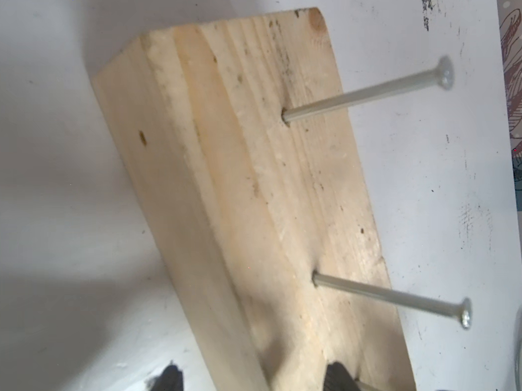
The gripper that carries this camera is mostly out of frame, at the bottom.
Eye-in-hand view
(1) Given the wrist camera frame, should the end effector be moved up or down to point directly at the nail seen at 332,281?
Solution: up
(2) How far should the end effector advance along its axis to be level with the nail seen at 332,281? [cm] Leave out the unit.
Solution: 2.6
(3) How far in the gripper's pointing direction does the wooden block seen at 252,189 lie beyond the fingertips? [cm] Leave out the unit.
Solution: 2.6
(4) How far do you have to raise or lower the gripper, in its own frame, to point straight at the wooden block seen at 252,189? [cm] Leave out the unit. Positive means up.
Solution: 4.4
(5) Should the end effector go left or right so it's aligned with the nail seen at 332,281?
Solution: right
